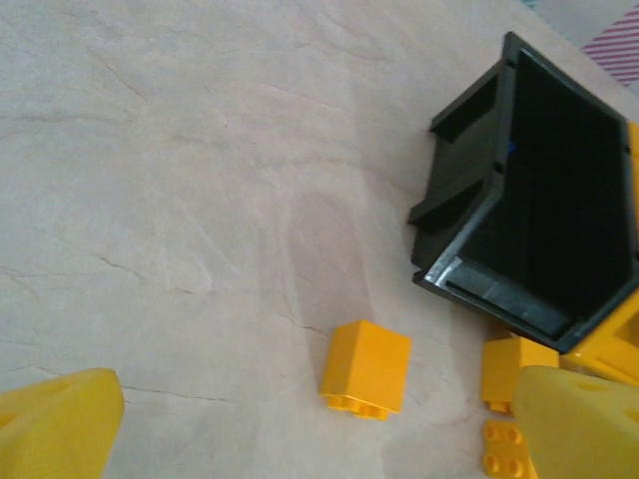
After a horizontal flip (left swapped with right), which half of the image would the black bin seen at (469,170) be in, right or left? left
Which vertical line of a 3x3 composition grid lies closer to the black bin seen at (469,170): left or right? right
